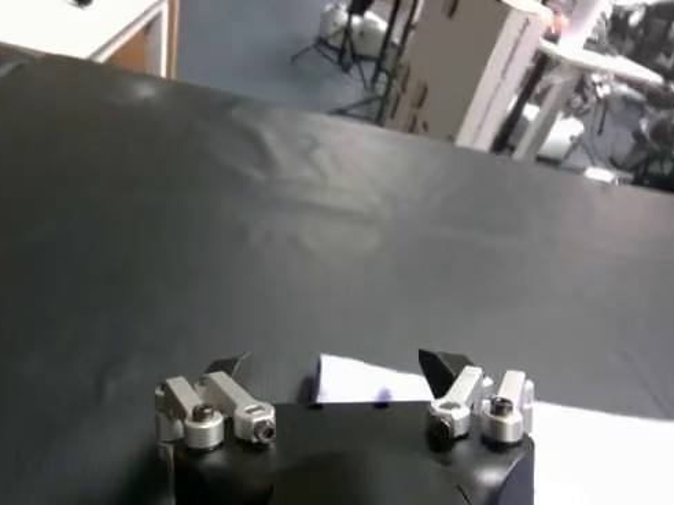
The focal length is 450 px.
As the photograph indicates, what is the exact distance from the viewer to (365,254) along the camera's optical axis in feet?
1.15

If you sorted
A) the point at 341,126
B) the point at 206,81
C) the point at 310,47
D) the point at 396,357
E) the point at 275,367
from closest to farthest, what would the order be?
the point at 275,367
the point at 396,357
the point at 341,126
the point at 206,81
the point at 310,47

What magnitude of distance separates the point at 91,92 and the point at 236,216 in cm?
22.3

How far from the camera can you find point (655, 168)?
2070 millimetres

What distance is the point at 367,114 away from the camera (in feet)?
8.73

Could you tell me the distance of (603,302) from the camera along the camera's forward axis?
0.38m

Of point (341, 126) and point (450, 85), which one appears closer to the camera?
point (341, 126)

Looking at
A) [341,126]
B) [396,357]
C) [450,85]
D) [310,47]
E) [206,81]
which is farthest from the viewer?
[310,47]

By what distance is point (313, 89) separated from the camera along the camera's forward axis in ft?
9.20

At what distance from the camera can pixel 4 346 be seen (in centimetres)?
21.7

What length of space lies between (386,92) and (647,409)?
2067 mm

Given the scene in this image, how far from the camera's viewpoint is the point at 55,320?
0.775ft

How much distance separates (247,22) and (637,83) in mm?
3060

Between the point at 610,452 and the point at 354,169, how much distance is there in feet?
0.99

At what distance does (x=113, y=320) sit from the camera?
0.25m

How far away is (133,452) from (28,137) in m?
0.28

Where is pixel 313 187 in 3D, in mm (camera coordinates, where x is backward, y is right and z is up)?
(-402, -21, 58)

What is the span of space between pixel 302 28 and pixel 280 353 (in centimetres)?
406.1

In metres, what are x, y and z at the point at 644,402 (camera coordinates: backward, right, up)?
(-0.306, 0.206, -0.100)

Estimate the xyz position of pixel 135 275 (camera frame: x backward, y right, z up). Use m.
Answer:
(-0.274, -0.125, -0.014)

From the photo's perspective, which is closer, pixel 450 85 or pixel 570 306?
pixel 570 306

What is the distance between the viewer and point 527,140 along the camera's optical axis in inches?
61.06

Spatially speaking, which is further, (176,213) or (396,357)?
(176,213)
